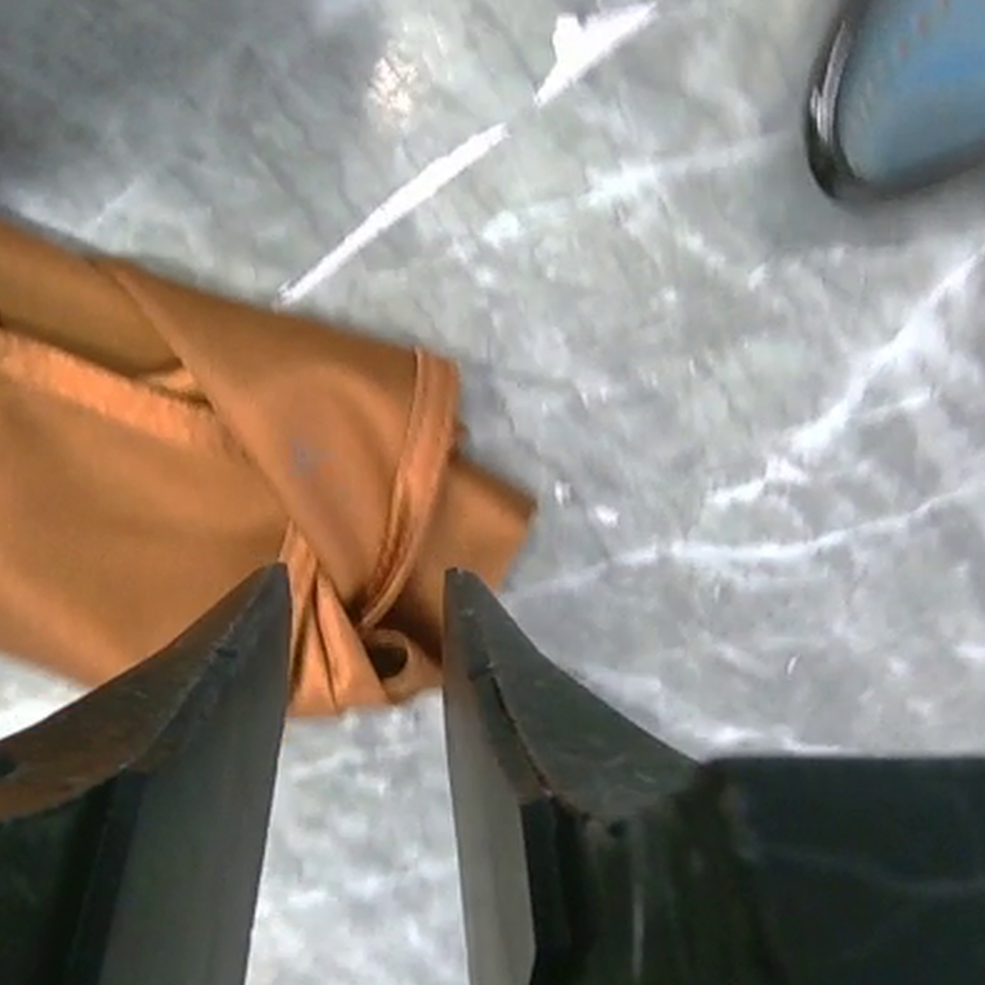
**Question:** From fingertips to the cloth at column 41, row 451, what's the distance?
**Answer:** roughly 80 mm

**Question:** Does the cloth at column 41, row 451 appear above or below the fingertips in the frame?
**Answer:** above

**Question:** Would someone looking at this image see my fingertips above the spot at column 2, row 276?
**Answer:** no

